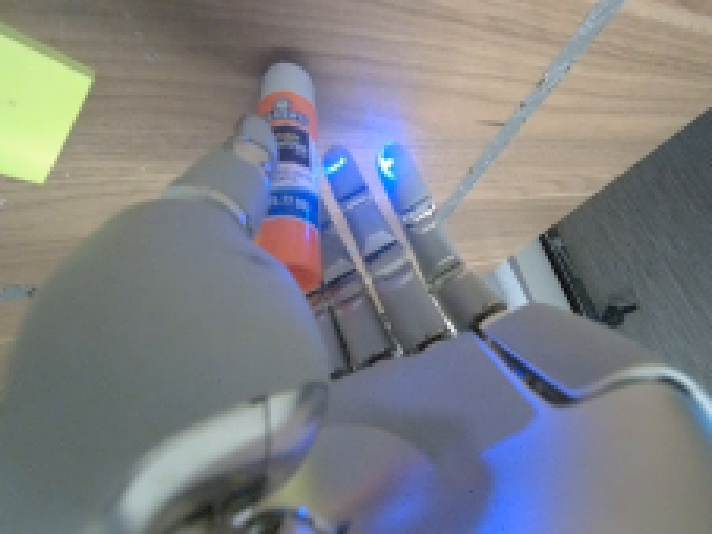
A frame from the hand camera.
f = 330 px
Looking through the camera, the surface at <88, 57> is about 144 millimeters away.
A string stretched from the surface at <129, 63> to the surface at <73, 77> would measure 23 millimeters.
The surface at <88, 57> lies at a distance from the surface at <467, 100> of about 197 millimeters.
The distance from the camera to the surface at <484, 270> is 564 millimeters.
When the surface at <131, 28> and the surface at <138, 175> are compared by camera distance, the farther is the surface at <138, 175>.
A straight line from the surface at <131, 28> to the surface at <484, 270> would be 535 millimeters long.
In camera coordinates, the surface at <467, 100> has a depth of 215 millimeters.
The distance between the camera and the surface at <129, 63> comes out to 150 millimeters.
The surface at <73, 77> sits 148 millimeters from the camera.
